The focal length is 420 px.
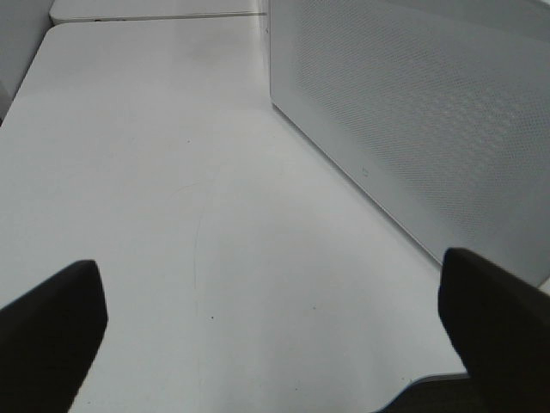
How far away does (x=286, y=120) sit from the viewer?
0.538 meters

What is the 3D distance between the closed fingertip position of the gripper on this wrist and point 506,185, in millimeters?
238

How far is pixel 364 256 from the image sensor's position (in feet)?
1.355

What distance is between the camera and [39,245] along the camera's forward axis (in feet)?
1.390

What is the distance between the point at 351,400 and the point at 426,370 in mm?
67

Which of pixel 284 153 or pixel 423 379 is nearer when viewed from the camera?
pixel 423 379

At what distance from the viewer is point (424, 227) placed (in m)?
0.390

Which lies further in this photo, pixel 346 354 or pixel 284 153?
pixel 284 153

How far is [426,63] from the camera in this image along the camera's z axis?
1.006 feet

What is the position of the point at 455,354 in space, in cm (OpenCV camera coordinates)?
(15.1, 13.9, 35.5)

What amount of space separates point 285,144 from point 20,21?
0.432 meters

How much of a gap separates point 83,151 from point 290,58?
10.44 inches

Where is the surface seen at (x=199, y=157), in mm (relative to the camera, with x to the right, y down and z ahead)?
(-86, -36, 498)

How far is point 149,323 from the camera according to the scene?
0.373 metres

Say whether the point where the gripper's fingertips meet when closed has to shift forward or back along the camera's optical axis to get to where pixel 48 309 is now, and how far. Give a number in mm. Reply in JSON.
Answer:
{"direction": "back", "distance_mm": 27}

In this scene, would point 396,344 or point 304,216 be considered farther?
point 304,216

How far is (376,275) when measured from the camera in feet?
1.313

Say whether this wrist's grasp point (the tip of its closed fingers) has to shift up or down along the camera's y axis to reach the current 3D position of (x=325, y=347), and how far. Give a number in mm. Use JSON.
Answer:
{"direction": "down", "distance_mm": 102}

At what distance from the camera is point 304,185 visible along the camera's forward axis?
470 millimetres

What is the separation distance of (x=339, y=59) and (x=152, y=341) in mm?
297

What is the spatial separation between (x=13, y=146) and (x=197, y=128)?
21.7 cm

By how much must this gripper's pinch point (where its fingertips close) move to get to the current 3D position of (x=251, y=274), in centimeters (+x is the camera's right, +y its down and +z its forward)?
(-2.1, 5.1, 28.0)

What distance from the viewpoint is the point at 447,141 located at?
0.321 metres

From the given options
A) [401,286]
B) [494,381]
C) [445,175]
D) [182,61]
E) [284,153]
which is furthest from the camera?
[182,61]

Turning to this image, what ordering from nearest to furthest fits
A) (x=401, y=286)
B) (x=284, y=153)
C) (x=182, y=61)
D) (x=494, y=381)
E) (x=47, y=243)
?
(x=494, y=381), (x=401, y=286), (x=47, y=243), (x=284, y=153), (x=182, y=61)

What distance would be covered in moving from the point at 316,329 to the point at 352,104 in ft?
0.676

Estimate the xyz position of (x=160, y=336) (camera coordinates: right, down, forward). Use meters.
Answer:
(-0.097, 0.127, 0.365)
